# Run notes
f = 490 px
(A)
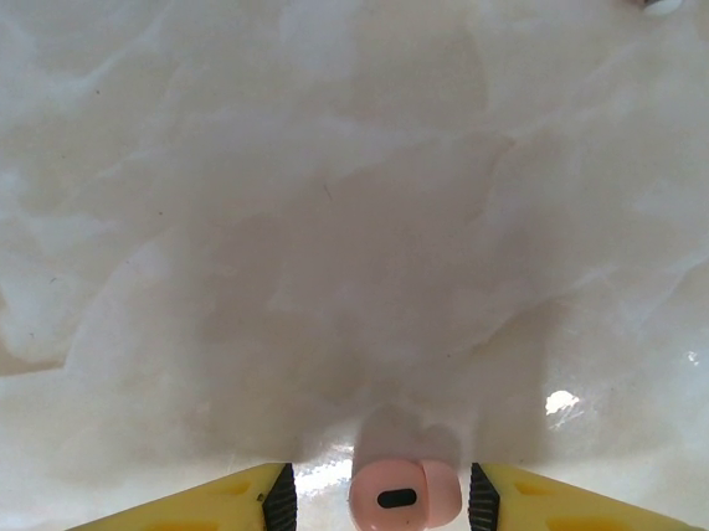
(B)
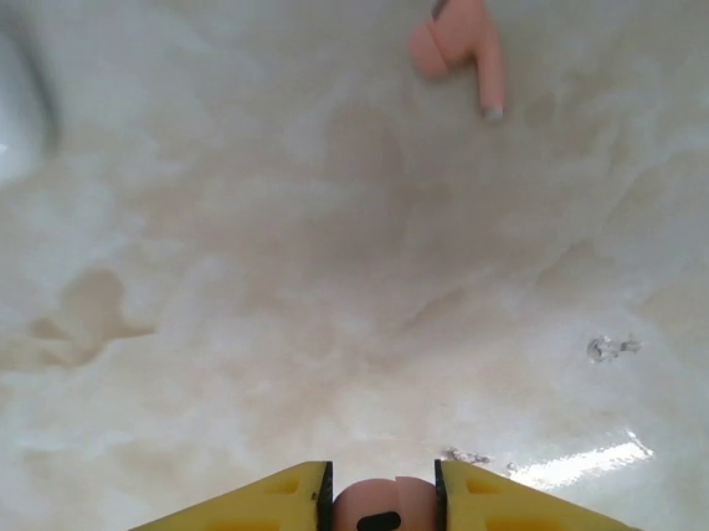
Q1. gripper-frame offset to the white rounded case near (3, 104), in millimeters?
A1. Move 105mm left, 64mm up and 76mm forward.

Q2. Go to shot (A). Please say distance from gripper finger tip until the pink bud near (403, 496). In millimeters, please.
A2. roughly 5mm

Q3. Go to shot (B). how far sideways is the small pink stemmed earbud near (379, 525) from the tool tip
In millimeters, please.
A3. I'd say 1mm left.

